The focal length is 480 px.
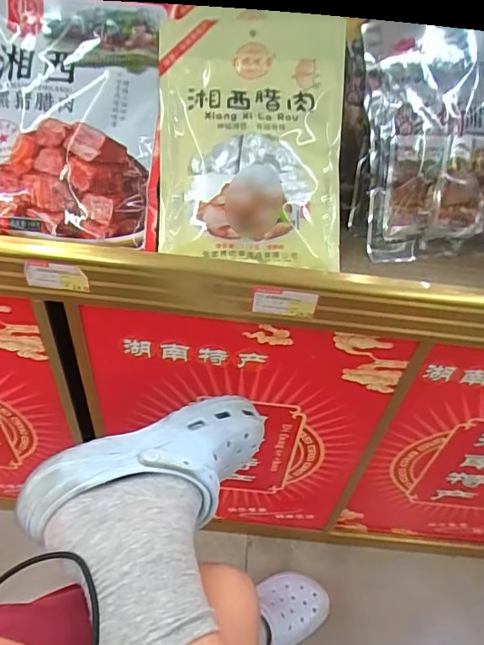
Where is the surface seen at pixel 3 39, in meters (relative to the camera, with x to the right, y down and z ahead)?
(-0.246, -0.292, 0.495)

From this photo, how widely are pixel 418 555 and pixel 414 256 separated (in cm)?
72.6

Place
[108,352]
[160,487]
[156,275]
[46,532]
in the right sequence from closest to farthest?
[46,532]
[160,487]
[156,275]
[108,352]

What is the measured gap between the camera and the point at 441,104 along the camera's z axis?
50.8cm

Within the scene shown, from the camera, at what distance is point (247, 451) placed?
56.8 cm

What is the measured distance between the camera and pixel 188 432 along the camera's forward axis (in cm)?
51.5

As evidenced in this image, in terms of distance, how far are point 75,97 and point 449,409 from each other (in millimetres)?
611

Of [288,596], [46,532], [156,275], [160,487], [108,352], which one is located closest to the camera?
[46,532]

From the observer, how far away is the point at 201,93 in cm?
51.0

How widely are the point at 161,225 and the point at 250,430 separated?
25.7cm

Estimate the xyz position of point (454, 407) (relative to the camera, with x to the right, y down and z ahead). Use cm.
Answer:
(29.5, 11.9, 66.6)

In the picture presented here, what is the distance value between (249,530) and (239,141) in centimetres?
79.4

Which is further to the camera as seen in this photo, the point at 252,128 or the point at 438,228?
the point at 438,228

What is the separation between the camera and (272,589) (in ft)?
2.956

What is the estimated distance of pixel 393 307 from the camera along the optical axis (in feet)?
1.685

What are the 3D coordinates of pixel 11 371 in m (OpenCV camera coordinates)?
(-0.322, 0.069, 0.669)

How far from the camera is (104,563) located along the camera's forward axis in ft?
1.283

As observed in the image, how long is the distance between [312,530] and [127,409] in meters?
0.516

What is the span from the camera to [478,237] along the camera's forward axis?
0.579 m

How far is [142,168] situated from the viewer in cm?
52.8

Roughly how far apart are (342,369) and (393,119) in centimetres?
30.0

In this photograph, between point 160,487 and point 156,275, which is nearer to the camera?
point 160,487
